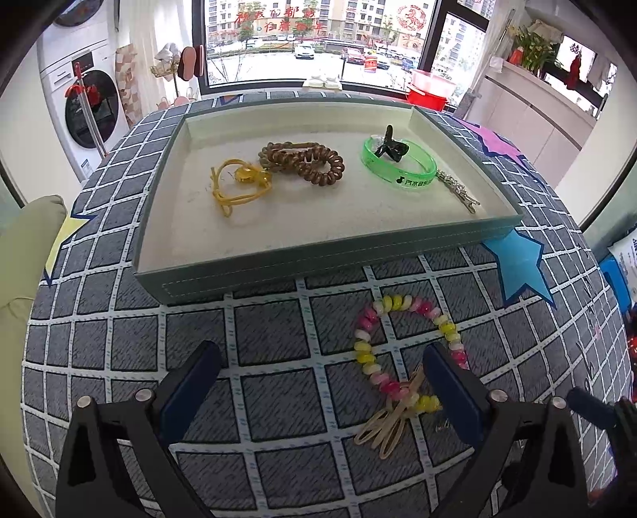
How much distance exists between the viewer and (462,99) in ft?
4.623

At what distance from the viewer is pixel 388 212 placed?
17.7 cm

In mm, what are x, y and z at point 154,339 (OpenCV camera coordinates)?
(-95, 38, 113)

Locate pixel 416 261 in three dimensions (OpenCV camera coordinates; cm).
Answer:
(6.6, -0.8, 16.0)

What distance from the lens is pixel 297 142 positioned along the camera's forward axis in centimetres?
22.1

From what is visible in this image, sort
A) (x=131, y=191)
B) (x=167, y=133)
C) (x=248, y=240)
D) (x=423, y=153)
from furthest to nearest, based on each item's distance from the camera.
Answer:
(x=167, y=133) → (x=423, y=153) → (x=131, y=191) → (x=248, y=240)

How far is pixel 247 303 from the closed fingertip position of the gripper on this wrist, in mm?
44

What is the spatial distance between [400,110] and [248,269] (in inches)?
11.30

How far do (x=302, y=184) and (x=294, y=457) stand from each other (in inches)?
7.13

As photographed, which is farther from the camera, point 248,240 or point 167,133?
point 167,133

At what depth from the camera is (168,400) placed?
6.2 centimetres

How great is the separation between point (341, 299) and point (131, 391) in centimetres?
13.6

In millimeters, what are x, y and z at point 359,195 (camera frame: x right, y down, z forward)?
(30, -60, 184)

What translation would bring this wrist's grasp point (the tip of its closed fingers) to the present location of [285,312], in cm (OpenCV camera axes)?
(-1.9, -1.3, 0.2)

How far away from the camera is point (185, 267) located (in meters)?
0.101

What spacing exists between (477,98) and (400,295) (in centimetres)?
226.0

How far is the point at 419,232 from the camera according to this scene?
0.432 ft

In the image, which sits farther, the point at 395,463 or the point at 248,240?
the point at 248,240

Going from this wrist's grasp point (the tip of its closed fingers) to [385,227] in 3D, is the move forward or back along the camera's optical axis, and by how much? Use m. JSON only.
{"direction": "forward", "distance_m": 0.038}

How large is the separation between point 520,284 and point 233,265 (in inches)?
8.68

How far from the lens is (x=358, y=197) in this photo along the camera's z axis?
0.598ft

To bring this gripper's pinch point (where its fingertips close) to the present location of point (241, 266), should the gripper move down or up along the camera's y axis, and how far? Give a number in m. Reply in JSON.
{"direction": "up", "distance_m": 0.038}

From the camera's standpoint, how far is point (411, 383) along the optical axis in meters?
0.115

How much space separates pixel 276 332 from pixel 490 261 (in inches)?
6.88

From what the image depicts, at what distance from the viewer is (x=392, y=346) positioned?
127mm

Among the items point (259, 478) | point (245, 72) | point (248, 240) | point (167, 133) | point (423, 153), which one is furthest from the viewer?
point (245, 72)
